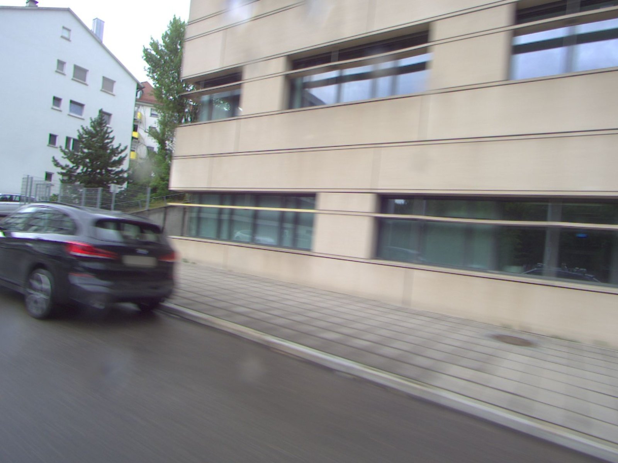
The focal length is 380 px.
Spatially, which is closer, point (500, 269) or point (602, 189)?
point (602, 189)

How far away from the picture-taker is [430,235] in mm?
9731

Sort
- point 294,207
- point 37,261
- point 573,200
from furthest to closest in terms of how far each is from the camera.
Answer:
point 294,207, point 573,200, point 37,261

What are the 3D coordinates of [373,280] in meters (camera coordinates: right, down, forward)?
(1.70, 1.24, 9.92)

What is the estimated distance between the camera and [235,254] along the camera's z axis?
1295 centimetres

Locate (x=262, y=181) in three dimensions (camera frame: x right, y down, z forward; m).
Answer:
(-1.50, -1.55, 12.48)

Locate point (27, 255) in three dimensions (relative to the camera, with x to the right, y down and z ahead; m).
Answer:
(-4.10, 0.34, 5.79)

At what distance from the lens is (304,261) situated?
11.2 m

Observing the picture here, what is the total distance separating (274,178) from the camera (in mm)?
12181

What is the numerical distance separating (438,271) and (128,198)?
23194 mm

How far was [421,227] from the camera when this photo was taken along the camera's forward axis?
9825 millimetres

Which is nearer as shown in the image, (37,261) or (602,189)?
(37,261)

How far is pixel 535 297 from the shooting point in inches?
304

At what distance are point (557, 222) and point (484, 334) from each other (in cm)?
297

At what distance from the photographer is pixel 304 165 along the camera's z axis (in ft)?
37.9

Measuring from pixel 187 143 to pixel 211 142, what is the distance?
1.38 metres

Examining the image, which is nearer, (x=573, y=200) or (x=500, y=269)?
(x=573, y=200)

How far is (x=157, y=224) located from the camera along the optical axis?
21042mm

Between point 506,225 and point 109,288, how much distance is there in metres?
8.03

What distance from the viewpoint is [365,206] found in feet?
33.5

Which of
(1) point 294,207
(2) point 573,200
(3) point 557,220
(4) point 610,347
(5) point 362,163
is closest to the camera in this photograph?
(4) point 610,347

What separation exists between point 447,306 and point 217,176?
9.00 meters

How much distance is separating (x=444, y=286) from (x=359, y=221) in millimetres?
2794
